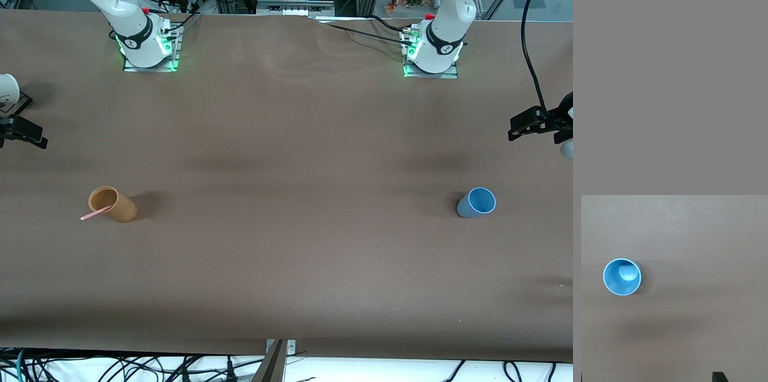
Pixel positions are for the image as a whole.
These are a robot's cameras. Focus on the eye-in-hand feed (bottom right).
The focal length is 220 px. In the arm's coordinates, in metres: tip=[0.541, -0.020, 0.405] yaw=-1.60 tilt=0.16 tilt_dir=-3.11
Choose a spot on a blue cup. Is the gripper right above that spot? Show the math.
Blue cup: at (622, 277)
Spot straight below the gripper: (656, 279)
Offset right in the image ≈ -0.083 m
Offset up in the image ≈ 0.009 m
Image right, in the arm's axes = (cos(yaw), sin(yaw)) = (cos(-1.60), sin(-1.60)) = (-0.029, -1.000)
Image up, in the arm's axes = (-sin(yaw), cos(yaw)) = (1.000, -0.029)
Move = offset right × image right + offset up × image up = -0.083 × (-0.029, -1.000) + 0.009 × (1.000, -0.029) = (0.011, 0.083) m
Goal = tip + move = (0.541, -0.020) + (0.011, 0.083) = (0.552, 0.063) m
Distance to move = √(0.011² + 0.083²) = 0.084 m
Lined up (within 0.02 m)? 0.084 ≥ 0.02, so no
